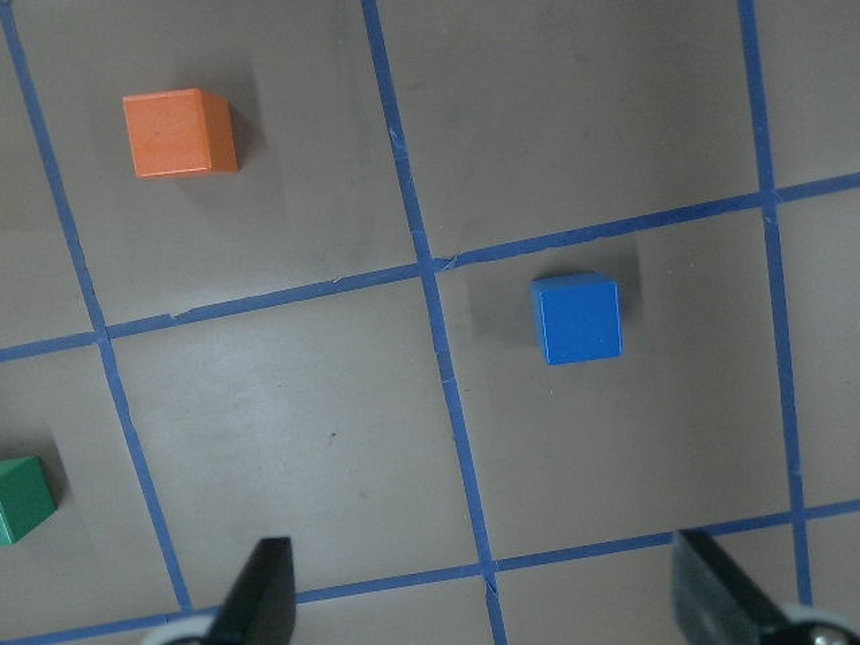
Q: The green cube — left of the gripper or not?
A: Yes.
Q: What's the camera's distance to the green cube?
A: Approximately 461 millimeters.
